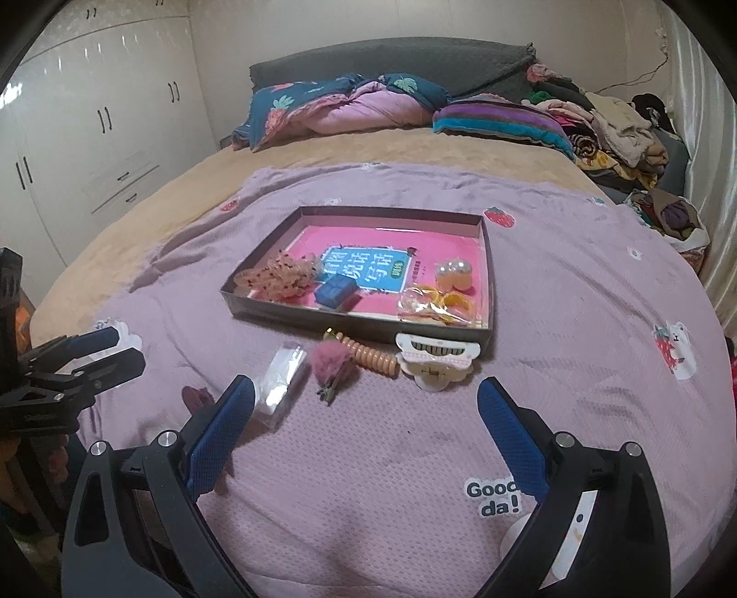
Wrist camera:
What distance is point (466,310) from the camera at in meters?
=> 0.286
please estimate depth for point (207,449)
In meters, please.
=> 0.068
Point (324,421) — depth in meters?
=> 0.224
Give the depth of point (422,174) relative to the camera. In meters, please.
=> 0.595
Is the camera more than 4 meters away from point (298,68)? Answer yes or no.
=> No
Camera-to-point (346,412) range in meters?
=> 0.229
